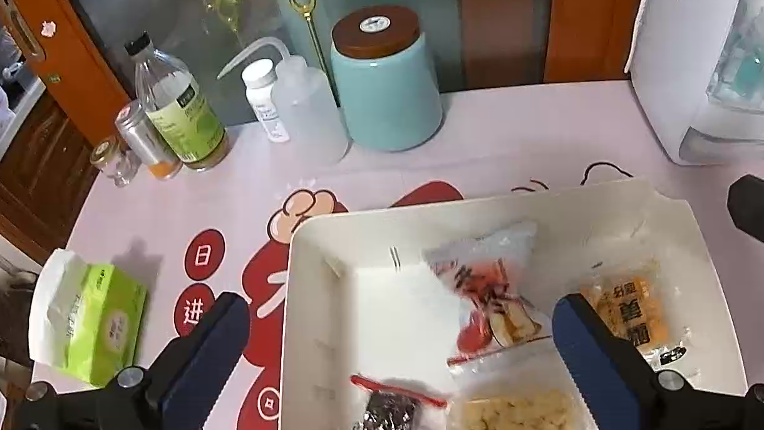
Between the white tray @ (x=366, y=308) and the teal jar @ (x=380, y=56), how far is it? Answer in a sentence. A straight line from the teal jar @ (x=380, y=56) to the white tray @ (x=366, y=308) would be 227 millimeters long.
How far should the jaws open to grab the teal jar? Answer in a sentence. The real-world width of the teal jar is close to 99 millimeters.
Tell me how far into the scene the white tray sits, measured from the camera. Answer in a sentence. Judging by eye, the white tray is 329 millimeters from the camera.
